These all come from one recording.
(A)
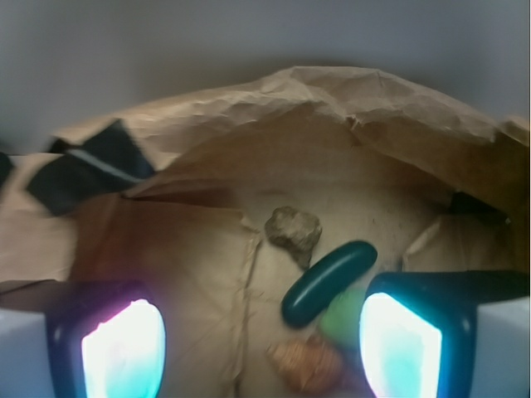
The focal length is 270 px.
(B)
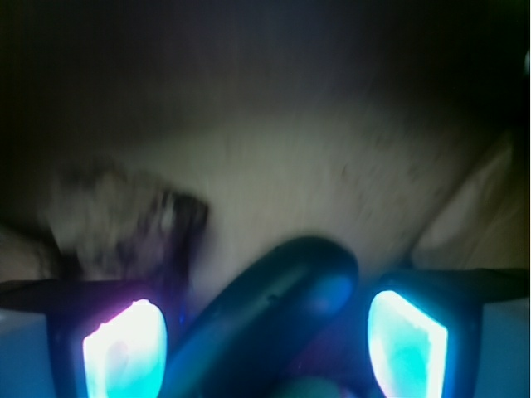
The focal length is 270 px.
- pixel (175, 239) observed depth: 0.064 meters.
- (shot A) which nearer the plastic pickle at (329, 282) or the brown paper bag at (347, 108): The brown paper bag.
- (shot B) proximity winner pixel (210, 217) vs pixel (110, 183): Pixel (110, 183).
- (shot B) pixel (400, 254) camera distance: 0.078 meters.
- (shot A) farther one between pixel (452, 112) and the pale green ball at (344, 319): The pale green ball at (344, 319).
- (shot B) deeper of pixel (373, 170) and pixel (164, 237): Pixel (373, 170).
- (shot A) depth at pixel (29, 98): 0.172 meters.
